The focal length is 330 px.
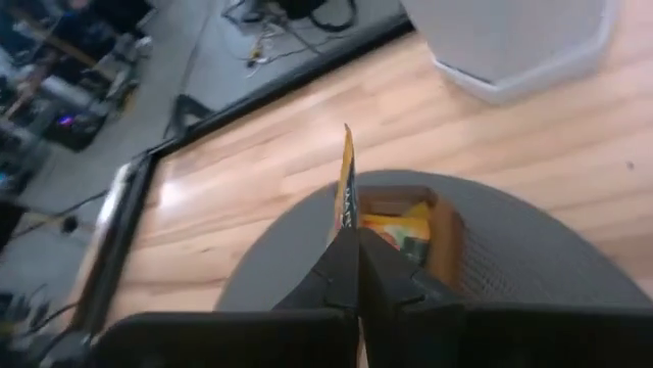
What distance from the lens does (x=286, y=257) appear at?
1.064 ft

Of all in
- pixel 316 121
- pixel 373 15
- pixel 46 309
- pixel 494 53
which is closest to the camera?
pixel 494 53

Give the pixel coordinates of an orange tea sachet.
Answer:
(347, 175)

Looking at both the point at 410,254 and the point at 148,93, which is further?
the point at 148,93

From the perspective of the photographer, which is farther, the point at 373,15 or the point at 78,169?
the point at 78,169

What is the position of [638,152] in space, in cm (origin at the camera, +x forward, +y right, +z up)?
(19.5, 18.7, 2.0)

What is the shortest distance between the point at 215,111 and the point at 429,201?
16.61 inches

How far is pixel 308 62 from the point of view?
42.4cm

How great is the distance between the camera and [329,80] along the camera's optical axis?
409mm

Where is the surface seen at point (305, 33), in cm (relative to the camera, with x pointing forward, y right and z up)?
(225.2, -12.6, 104.5)

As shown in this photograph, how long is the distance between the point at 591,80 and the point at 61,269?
3972 millimetres

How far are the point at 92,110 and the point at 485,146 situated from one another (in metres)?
5.329

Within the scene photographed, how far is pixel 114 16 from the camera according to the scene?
14.967 feet

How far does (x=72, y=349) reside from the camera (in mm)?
442

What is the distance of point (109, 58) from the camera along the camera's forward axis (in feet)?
14.375

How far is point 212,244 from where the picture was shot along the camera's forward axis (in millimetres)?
407

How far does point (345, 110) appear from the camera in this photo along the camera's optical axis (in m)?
0.366

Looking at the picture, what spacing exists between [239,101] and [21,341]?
0.454m
